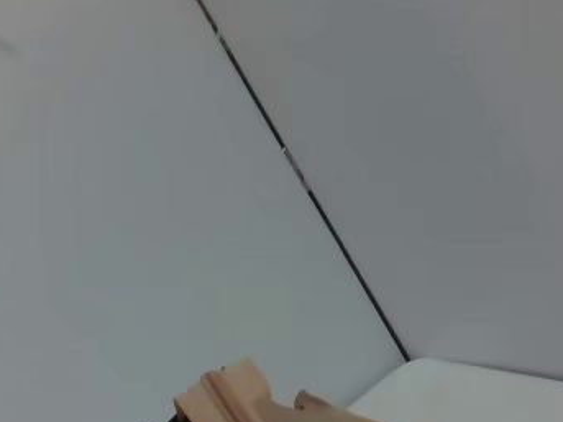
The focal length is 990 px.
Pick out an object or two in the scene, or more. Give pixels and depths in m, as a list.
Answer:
- grey panelled wall (205,112): 0.866 m

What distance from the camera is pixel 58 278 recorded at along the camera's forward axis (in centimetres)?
81.1

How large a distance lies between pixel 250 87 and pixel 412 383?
0.305 meters

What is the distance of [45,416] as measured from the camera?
805 mm

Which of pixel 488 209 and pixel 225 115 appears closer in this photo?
pixel 488 209

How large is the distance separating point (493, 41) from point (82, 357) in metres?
0.417

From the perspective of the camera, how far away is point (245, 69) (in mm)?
888

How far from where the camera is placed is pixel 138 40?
840mm

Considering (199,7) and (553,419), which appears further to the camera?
(199,7)

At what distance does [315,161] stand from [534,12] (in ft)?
1.049

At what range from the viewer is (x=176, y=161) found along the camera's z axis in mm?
854

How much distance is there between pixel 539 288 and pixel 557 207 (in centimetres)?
8.9

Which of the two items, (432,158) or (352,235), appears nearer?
(432,158)

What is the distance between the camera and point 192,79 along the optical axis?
2.825 feet

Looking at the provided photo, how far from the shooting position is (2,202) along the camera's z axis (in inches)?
31.16

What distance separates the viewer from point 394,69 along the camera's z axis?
731 millimetres

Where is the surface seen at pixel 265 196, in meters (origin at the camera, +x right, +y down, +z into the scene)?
(-0.015, -0.013, 0.890)

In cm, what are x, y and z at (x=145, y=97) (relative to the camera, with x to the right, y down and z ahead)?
(-11.5, -9.6, 84.3)
